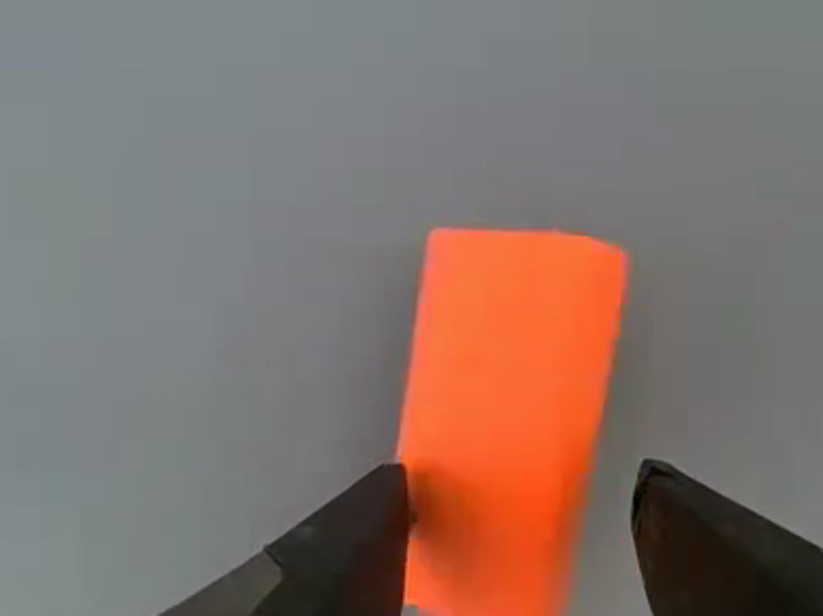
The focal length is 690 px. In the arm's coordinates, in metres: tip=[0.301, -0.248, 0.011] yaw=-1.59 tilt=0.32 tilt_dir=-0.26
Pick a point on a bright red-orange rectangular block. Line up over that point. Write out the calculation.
Bright red-orange rectangular block: at (503, 433)
Going straight down, the gripper lands at: (520, 505)
Offset right in the picture ≈ -0.004 m
Offset up in the picture ≈ 0.013 m
Picture right, in the arm's axes = (cos(yaw), sin(yaw)) = (cos(-1.59), sin(-1.59)) = (-0.019, -1.000)
Picture up, in the arm's axes = (-sin(yaw), cos(yaw)) = (1.000, -0.019)
Move = offset right · picture right + offset up · picture up = -0.004 · (-0.019, -1.000) + 0.013 · (1.000, -0.019) = (0.013, 0.004) m
Target = tip + move = (0.301, -0.248) + (0.013, 0.004) = (0.314, -0.244) m
Distance to move = √(0.013² + 0.004²) = 0.014 m
Already lined up (within 0.02 m)? 0.014 < 0.02, so yes
